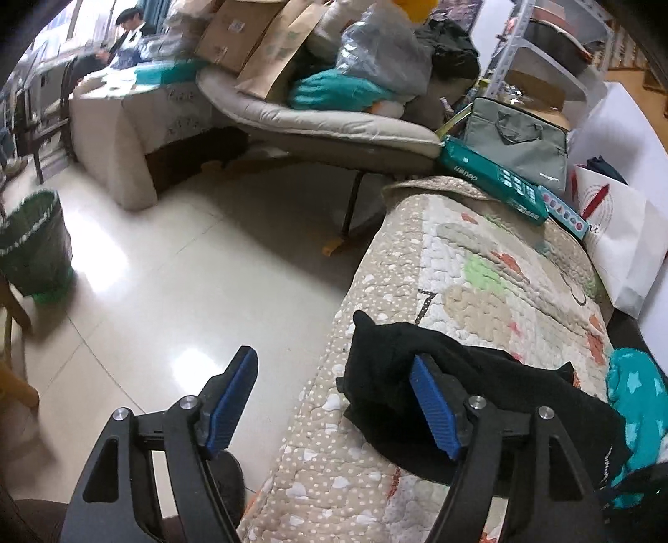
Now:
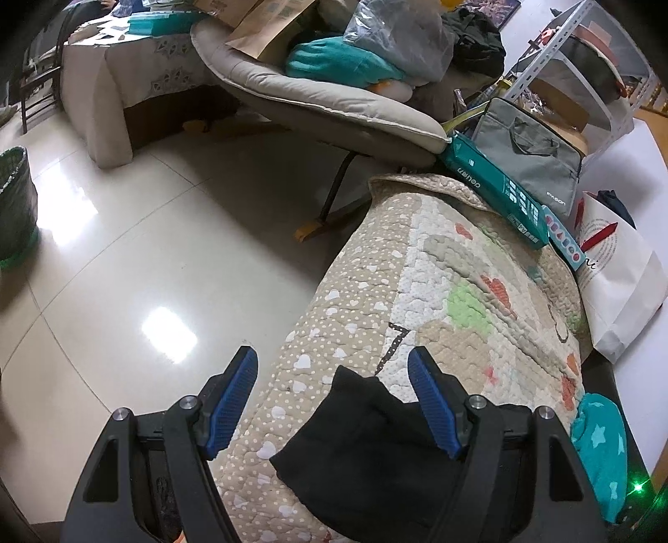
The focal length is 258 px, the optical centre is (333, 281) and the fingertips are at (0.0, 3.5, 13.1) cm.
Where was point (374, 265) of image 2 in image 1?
[398, 251]
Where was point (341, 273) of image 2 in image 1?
[372, 262]
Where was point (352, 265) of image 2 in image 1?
[379, 255]
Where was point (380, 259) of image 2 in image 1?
[402, 246]
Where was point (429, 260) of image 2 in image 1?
[443, 242]
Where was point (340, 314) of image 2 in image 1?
[377, 290]
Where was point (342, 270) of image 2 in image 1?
[372, 261]
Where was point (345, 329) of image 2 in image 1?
[383, 299]
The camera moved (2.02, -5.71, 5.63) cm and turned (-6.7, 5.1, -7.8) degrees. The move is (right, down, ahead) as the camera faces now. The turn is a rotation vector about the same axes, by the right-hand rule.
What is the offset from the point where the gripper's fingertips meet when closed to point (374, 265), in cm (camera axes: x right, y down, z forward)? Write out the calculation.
Match in image 1: (398, 251)
Lens distortion: small
Corrected for the turn = (398, 251) rotated by (6.7, -5.1, 7.8) degrees = (381, 228)
Shift in y = 228 - 265 = -37 px
Pixels from centre = 228 - 281 = -53 px
Depth = (focal length · move down - pixels from centre · move ahead) / shift = (258 · (-5.71) - (-53) · 5.63) / (-37) = (-1473.18 - (-298.39)) / (-37) = -1174.79 / (-37) = 31.8 cm
Right of the camera = (x - centre x) · depth / focal length = (374 - 333) · 31.8 / 258 = 5.1 cm
Down from the camera = (y - centre y) · depth / focal length = (265 - 281) · 31.8 / 258 = -2.0 cm
From the fingertips = (right, down, depth) - fingertips = (5.1, -2.0, 31.8) - (0.0, 3.5, 13.1) = (5.1, -5.5, 18.7) cm
Between the fingers? no
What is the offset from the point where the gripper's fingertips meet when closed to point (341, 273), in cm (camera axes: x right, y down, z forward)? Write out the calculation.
Match in image 1: (372, 262)
Lens distortion: small
Corrected for the turn = (372, 262) rotated by (6.7, -5.1, 7.8) degrees = (353, 236)
Shift in y = 236 - 273 = -37 px
Pixels from centre = 236 - 281 = -45 px
Depth = (focal length · move down - pixels from centre · move ahead) / shift = (258 · (-5.71) - (-45) · 5.63) / (-37) = (-1473.18 - (-253.35)) / (-37) = -1219.83 / (-37) = 33.0 cm
Right of the camera = (x - centre x) · depth / focal length = (341 - 333) · 33.0 / 258 = 1.0 cm
Down from the camera = (y - centre y) · depth / focal length = (273 - 281) · 33.0 / 258 = -1.0 cm
From the fingertips = (right, down, depth) - fingertips = (1.0, -1.0, 33.0) - (0.0, 3.5, 13.1) = (1.0, -4.5, 19.9) cm
Between the fingers? no
